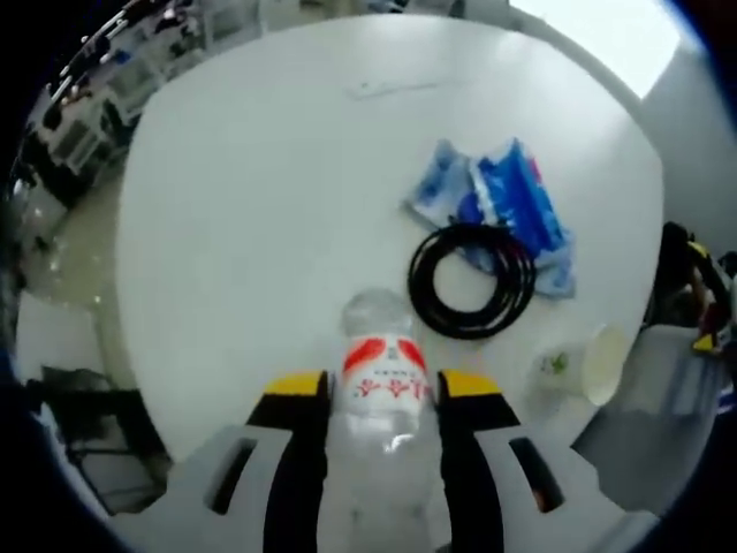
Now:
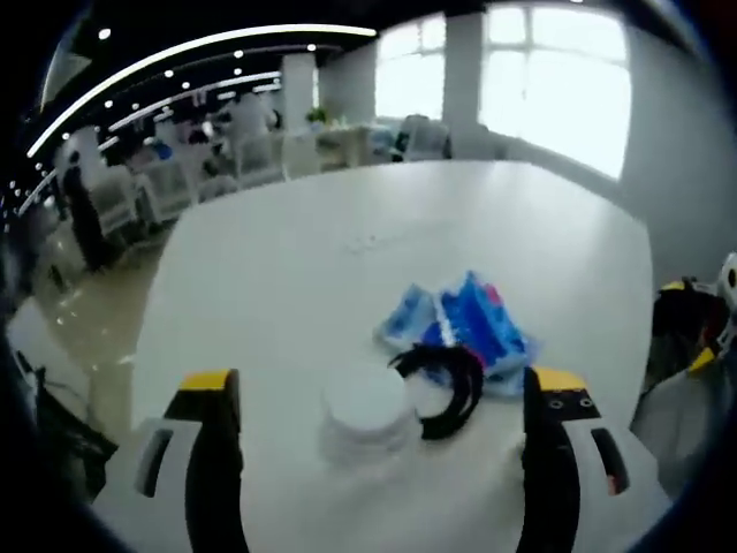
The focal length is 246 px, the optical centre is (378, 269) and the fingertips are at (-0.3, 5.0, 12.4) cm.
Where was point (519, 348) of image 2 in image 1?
[561, 241]
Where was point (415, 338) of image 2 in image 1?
[450, 208]
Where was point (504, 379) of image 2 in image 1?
[543, 274]
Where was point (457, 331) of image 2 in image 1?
[500, 207]
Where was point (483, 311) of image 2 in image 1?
[529, 190]
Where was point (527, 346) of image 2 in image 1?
[566, 241]
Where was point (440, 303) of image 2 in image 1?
[478, 169]
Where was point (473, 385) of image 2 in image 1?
[524, 278]
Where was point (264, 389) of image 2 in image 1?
[272, 290]
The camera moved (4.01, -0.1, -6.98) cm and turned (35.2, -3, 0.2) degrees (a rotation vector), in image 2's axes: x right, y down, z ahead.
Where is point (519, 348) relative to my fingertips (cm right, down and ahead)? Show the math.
In image 1: (561, 241)
Lens distortion: too large to triangulate
Depth ≈ 26.0 cm
Right of the camera ≈ 17.8 cm
Down from the camera ≈ 9.9 cm
From the fingertips = (right, down, depth) − fingertips = (17.8, 9.9, 26.0) − (-0.3, 5.0, 12.4) = (18.1, 4.9, 13.6) cm
Between the fingers? no
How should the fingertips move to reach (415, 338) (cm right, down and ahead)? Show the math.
In image 1: (450, 208)
Lens distortion: small
Corrected for the turn = (450, 208) rotated by (-35.2, 3, -0.2) degrees = (468, 365)
Disparity in x = 468 − 415 = 53 px
Pixels from centre = 468 − 378 = 90 px
Depth = (focal length × move right − pixels from centre × move ahead) / disparity = (246 × 4.01 − 90 × (-6.98)) / 53 = (986.46 − (-628.2)) / 53 = 1614.66 / 53 = 30.5 cm
Right of the camera ≈ 4.7 cm
Down from the camera ≈ 8.7 cm
From the fingertips = (right, down, depth) − fingertips = (4.7, 8.7, 30.5) − (-0.3, 5.0, 12.4) = (5.0, 3.7, 18.1) cm
Between the fingers? no
